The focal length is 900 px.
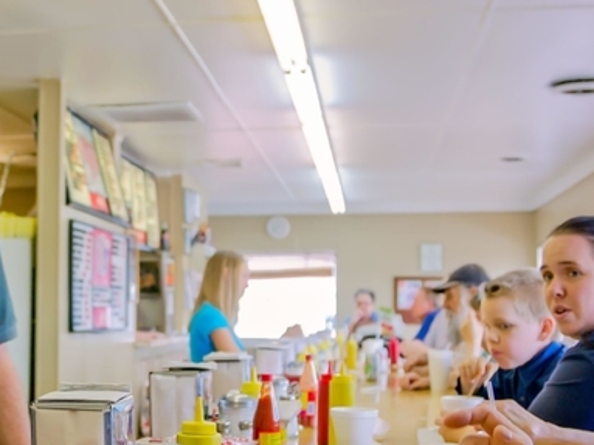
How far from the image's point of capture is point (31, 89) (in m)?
5.51

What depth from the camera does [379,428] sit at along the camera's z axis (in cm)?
340

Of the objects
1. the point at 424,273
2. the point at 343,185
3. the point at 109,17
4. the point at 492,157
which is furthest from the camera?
the point at 424,273

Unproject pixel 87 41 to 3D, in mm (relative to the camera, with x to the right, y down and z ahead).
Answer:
(-1084, -938, 4649)

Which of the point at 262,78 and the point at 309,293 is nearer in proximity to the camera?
the point at 262,78

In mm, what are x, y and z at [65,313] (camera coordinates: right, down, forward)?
(-1452, 572, 5528)

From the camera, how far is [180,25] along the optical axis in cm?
447

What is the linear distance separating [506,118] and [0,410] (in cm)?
534

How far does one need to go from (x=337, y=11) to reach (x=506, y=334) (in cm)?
172

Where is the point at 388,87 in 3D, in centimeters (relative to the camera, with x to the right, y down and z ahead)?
(56, -84, 578)

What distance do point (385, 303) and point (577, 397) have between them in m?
10.1

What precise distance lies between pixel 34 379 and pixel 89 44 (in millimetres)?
2111

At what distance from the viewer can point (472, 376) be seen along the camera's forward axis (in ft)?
14.3

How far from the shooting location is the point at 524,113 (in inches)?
262

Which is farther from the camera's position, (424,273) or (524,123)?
(424,273)

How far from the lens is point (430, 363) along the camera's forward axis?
17.3ft

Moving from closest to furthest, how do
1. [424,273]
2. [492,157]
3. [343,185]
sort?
[492,157], [343,185], [424,273]

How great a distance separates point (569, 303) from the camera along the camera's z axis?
2.72 m

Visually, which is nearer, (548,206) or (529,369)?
(529,369)

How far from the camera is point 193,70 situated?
5267 mm

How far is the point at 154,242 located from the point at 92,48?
346 cm

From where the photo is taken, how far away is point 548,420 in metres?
2.54

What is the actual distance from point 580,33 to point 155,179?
4.82 m
